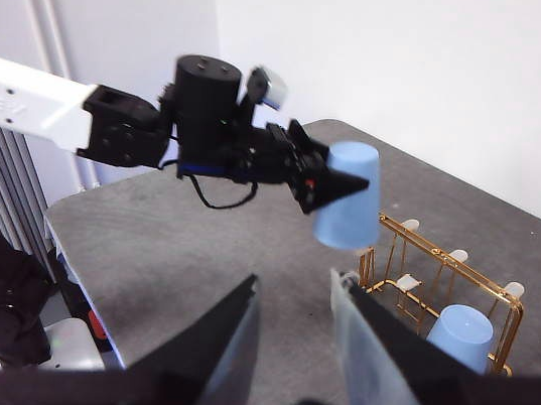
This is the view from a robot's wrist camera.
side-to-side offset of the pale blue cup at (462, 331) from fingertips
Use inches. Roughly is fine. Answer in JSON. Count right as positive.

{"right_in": 7}

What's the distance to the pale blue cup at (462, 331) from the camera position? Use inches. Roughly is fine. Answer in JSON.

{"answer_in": 19}

